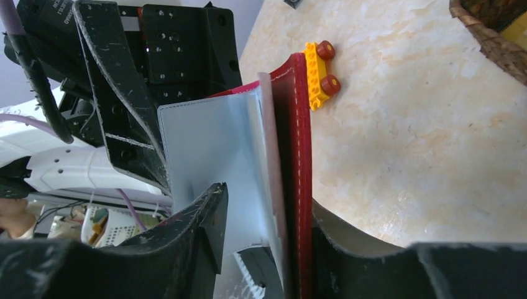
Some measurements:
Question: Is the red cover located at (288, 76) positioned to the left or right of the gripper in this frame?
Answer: right

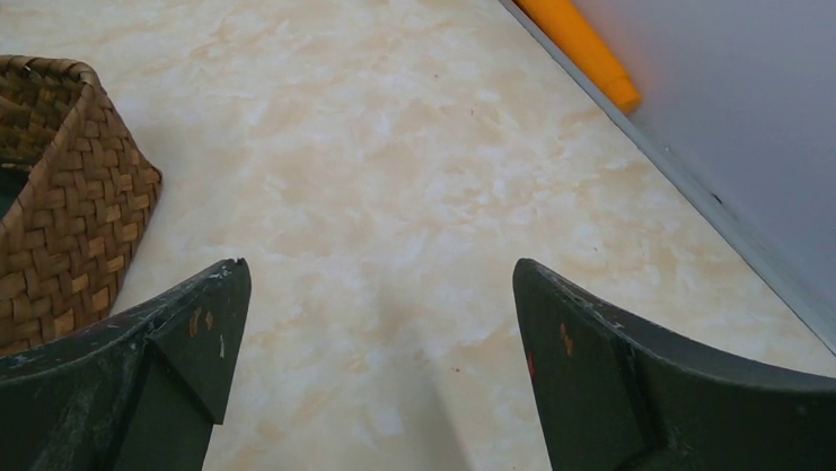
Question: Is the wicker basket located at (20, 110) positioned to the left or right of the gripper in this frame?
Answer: left

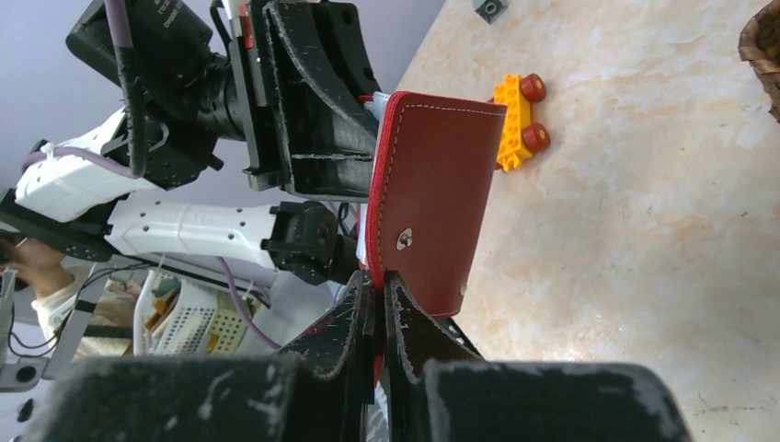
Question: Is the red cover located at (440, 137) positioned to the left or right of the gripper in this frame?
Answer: right

